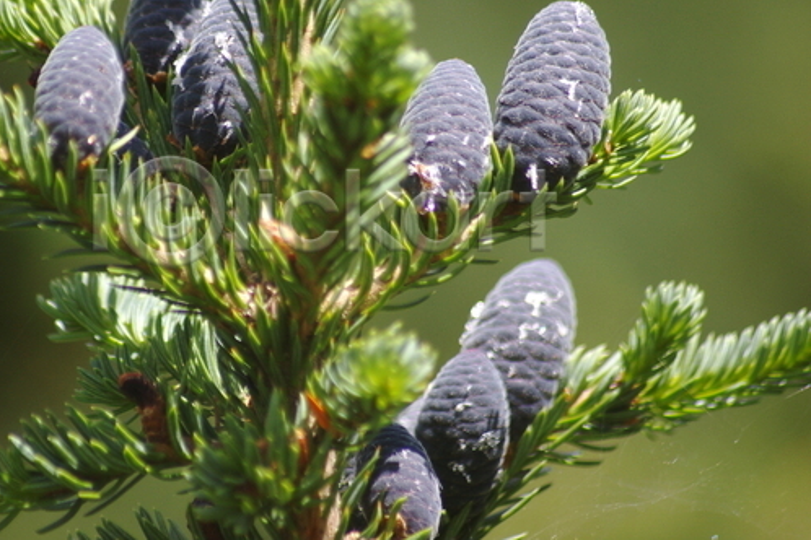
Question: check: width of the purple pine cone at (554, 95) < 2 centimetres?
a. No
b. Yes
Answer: a.

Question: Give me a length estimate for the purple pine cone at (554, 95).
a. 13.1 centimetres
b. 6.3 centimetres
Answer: b.

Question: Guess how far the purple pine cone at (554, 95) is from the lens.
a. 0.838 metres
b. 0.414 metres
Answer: b.

